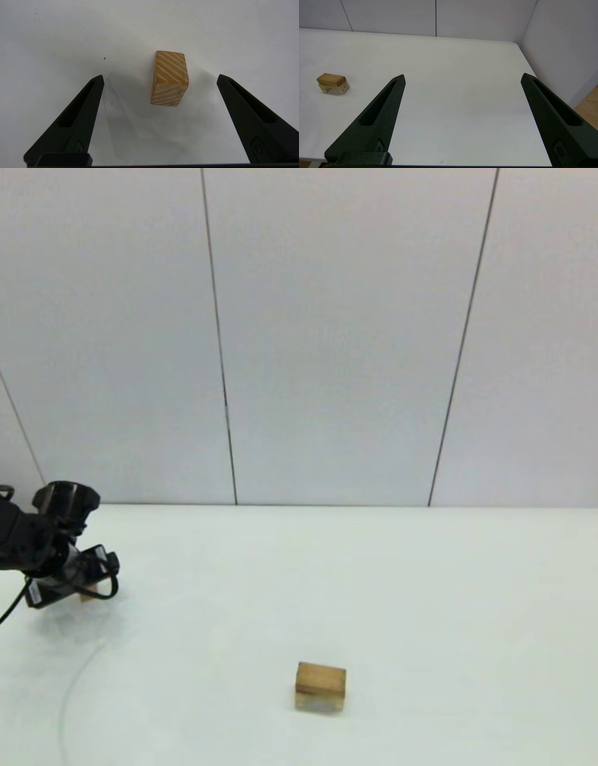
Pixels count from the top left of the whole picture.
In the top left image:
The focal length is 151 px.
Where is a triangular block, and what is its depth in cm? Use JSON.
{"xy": [169, 79], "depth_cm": 11.4}
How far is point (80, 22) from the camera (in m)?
0.122
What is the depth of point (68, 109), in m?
0.083
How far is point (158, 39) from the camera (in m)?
0.131
